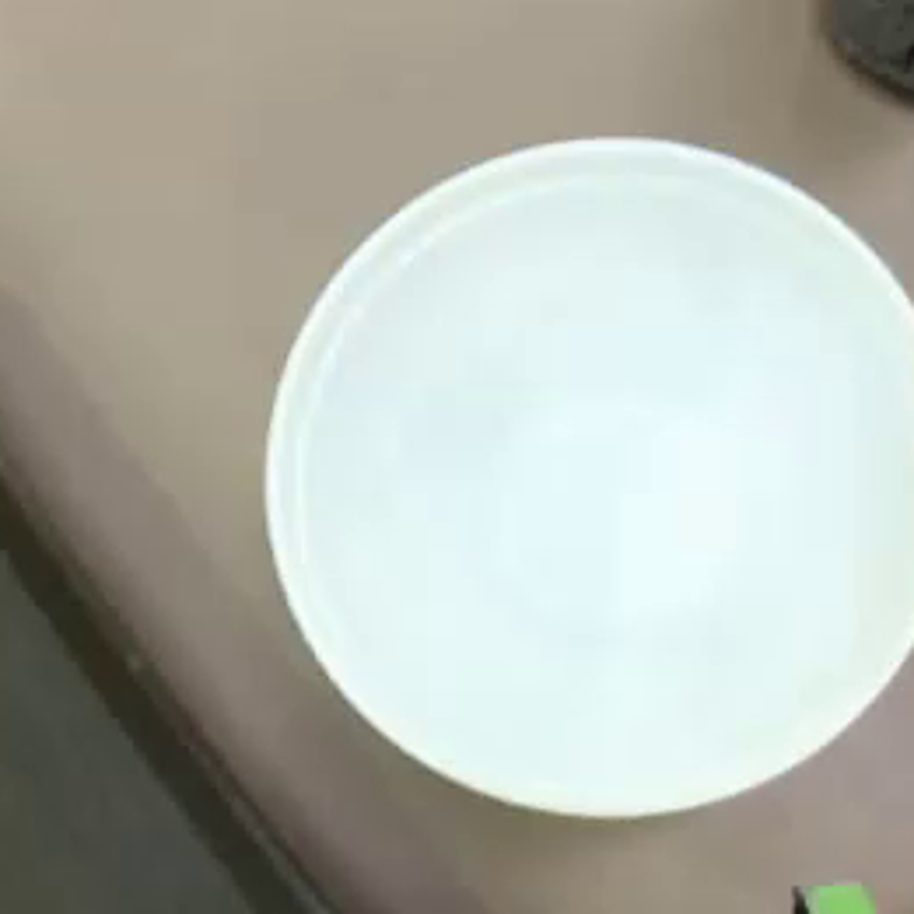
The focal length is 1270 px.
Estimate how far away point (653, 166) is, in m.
0.206
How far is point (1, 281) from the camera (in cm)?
27.8
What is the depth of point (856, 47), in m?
0.249
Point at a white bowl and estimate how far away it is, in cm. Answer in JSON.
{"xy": [614, 474], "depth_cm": 23.8}
